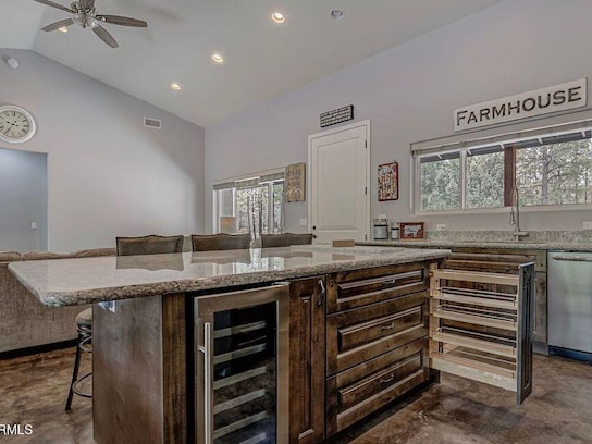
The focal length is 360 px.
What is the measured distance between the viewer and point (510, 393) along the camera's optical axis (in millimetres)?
2304

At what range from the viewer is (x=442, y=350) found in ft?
7.42

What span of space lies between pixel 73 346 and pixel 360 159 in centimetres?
380

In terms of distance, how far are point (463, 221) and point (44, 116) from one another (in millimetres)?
6724

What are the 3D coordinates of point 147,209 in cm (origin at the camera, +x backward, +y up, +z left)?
(-725, 25, 294)

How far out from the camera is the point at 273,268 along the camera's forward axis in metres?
1.48

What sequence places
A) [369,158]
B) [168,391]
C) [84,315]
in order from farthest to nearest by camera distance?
[369,158], [84,315], [168,391]

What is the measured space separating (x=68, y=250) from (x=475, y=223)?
6310 millimetres

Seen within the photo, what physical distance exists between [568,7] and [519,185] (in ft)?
5.25

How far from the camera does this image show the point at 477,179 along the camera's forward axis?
388 centimetres

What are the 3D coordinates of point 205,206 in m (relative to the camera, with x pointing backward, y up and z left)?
(-8.02, 0.35, 1.99)

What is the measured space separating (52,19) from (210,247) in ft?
15.4

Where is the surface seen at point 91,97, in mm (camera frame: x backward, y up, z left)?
(-6683, 2279, 3729)

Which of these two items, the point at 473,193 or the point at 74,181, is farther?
the point at 74,181

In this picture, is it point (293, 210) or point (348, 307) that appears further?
point (293, 210)

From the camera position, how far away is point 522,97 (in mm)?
3438

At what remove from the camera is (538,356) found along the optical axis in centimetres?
297

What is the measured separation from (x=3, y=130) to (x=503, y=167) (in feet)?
23.5

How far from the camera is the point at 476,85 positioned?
12.3 ft

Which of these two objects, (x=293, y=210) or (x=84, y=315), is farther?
(x=293, y=210)

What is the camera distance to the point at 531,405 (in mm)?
2132

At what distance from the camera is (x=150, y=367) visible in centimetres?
119

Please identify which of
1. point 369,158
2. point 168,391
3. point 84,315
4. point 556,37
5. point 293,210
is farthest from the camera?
point 293,210
